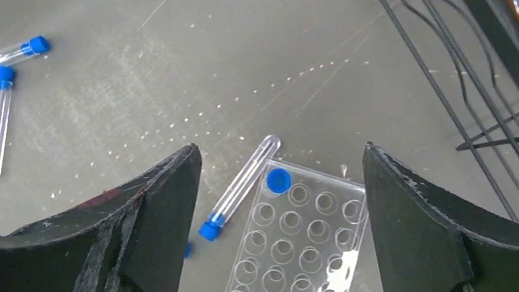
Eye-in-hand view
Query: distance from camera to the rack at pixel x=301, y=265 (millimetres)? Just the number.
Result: 274
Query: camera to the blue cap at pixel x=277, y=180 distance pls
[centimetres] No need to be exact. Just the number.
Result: 21
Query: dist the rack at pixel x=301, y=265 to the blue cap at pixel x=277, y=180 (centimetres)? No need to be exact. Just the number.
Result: 10
